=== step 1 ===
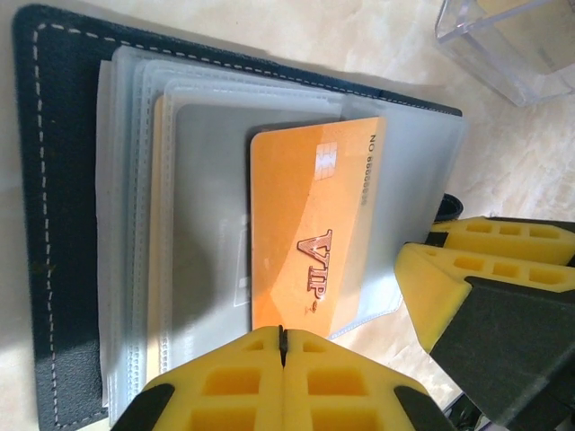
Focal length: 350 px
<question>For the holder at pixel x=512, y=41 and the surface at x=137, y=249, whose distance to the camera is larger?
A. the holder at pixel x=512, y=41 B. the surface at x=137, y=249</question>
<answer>A.</answer>
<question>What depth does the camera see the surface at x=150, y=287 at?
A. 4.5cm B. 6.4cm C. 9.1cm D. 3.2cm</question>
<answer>C.</answer>
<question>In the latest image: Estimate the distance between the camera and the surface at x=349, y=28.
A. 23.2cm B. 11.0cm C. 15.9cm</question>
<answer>B.</answer>
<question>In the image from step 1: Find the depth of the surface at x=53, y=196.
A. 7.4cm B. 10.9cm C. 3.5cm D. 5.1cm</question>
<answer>A.</answer>
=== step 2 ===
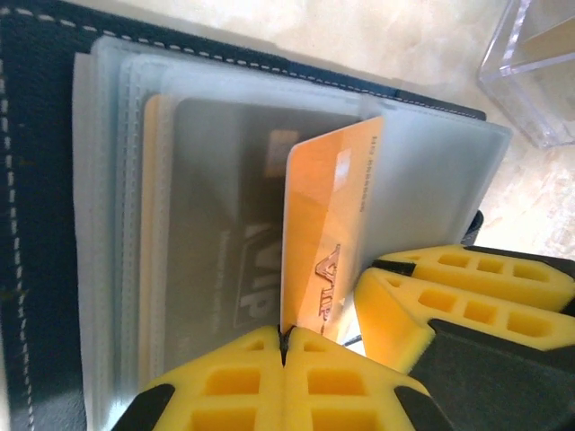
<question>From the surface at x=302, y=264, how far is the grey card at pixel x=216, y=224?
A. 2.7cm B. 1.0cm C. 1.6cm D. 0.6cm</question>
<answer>A.</answer>
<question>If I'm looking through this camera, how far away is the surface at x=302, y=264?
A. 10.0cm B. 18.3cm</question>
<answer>A.</answer>
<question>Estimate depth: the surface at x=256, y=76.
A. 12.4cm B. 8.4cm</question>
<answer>B.</answer>
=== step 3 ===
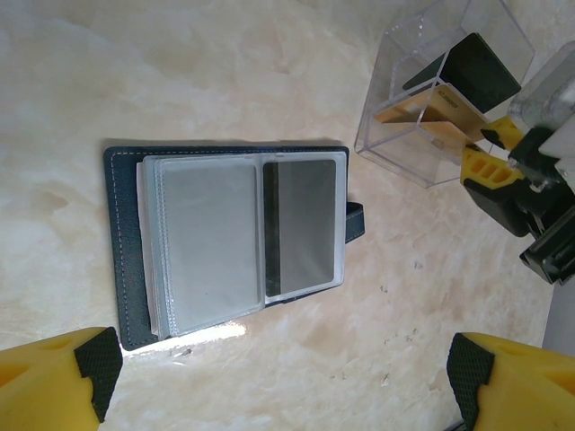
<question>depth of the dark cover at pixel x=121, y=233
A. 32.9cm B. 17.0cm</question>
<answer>B.</answer>
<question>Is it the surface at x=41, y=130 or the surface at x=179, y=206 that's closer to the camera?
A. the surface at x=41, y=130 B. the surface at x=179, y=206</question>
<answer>A.</answer>
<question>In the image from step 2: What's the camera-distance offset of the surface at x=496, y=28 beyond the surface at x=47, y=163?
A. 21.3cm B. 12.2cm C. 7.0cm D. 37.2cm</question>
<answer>C.</answer>
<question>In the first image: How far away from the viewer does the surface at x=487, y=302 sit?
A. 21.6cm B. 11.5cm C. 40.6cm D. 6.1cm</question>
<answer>B.</answer>
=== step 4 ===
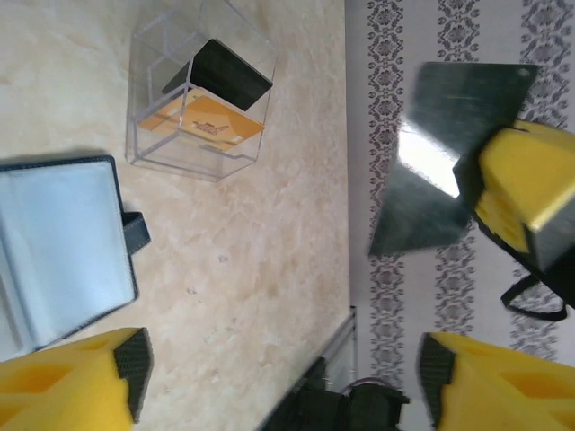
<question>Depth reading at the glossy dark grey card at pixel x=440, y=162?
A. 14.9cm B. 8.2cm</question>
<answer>A.</answer>
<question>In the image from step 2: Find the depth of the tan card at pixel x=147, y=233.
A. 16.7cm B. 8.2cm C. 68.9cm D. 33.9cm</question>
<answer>B.</answer>
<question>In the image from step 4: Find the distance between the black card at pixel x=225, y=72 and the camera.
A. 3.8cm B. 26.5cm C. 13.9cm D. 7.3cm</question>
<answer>B.</answer>
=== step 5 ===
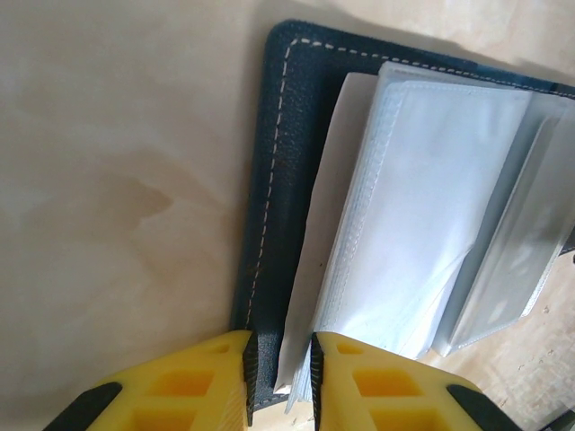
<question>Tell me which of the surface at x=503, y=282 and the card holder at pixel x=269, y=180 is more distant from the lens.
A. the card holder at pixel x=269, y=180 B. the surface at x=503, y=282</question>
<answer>B.</answer>
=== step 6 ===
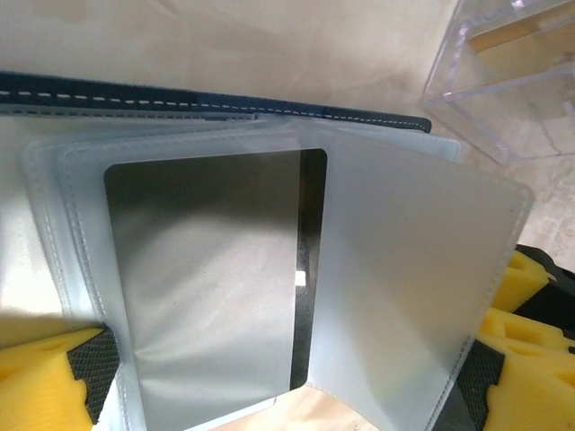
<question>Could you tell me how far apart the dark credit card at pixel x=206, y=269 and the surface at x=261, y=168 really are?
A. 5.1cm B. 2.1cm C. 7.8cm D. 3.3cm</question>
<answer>D.</answer>
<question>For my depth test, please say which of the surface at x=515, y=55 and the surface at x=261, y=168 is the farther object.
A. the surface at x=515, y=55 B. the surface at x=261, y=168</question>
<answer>A.</answer>
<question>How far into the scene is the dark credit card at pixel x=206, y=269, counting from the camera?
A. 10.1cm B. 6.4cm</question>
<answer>A.</answer>
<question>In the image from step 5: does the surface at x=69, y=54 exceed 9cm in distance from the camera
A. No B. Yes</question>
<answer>A.</answer>
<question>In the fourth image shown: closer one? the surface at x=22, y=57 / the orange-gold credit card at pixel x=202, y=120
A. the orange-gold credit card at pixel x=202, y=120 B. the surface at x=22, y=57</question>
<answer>B.</answer>
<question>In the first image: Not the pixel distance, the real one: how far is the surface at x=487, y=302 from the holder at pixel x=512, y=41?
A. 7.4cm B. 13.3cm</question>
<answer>B.</answer>
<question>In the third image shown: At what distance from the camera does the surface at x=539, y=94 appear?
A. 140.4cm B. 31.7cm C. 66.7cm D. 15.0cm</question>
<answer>D.</answer>
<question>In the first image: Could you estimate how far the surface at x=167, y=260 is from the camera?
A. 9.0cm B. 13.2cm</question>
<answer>A.</answer>
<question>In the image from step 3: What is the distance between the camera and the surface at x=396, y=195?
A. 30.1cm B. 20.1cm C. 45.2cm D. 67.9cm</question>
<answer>A.</answer>
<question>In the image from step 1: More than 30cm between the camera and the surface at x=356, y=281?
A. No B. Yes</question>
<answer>A.</answer>
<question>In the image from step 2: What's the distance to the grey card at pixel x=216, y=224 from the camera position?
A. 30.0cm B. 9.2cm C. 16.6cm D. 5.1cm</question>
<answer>B.</answer>
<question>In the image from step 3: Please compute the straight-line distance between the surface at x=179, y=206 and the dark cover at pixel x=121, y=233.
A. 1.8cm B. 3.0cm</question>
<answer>B.</answer>
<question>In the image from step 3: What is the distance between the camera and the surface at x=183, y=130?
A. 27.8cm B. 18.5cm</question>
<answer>B.</answer>
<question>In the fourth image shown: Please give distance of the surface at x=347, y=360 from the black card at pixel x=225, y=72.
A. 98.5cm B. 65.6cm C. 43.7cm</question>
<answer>B.</answer>
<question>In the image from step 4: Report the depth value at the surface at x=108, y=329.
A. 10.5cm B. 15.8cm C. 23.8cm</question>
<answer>C.</answer>
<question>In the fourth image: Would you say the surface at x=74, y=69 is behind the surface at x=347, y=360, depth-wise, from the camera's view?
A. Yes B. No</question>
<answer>B.</answer>
